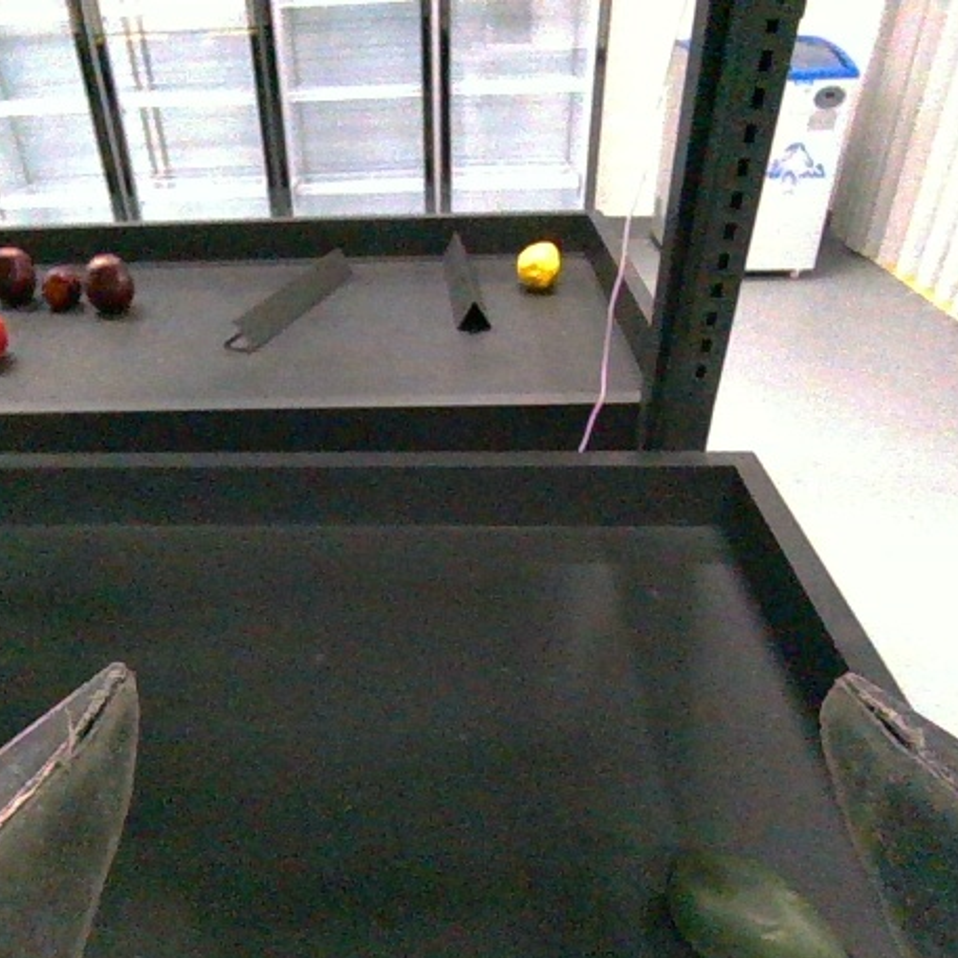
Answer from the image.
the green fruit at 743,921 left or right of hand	right
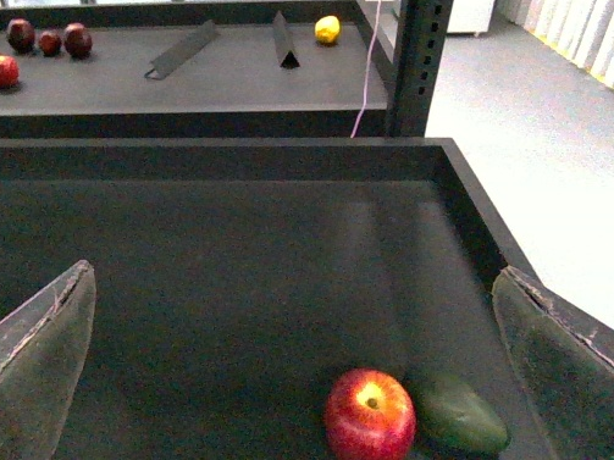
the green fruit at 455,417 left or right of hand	right
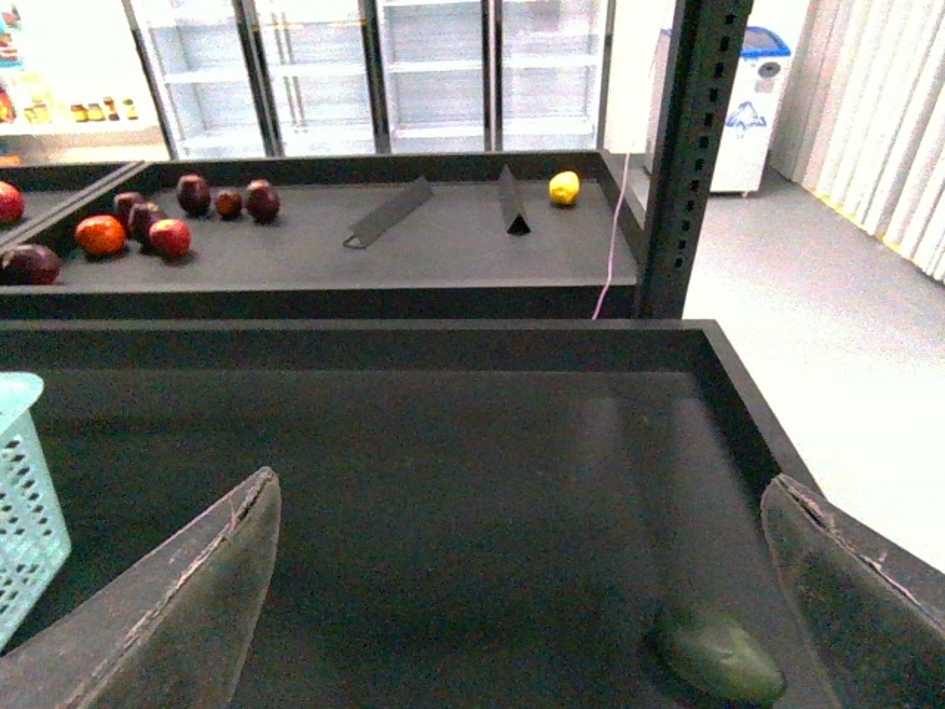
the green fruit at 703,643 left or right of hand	right
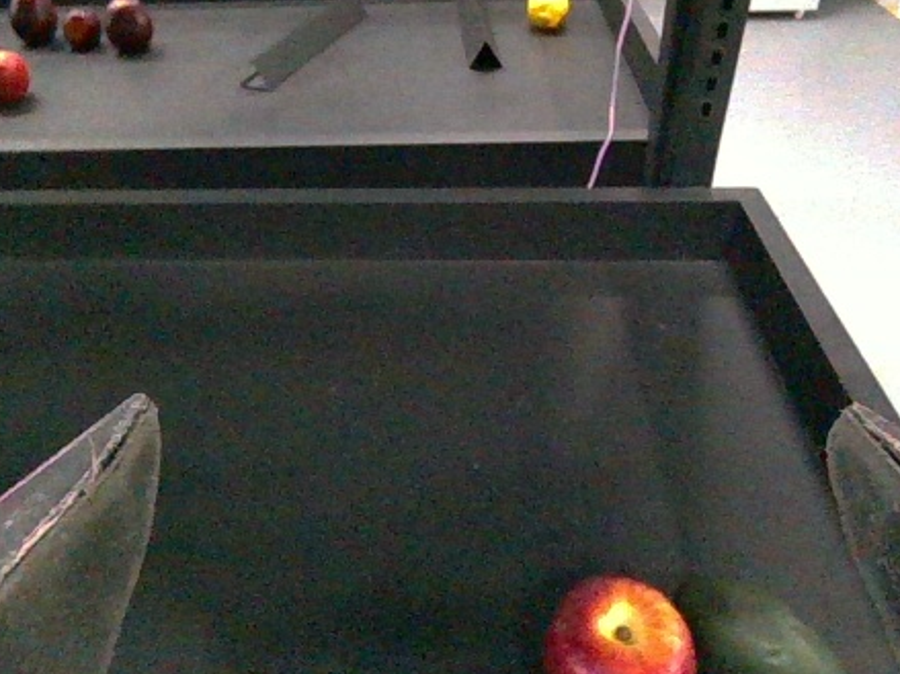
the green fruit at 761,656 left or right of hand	right
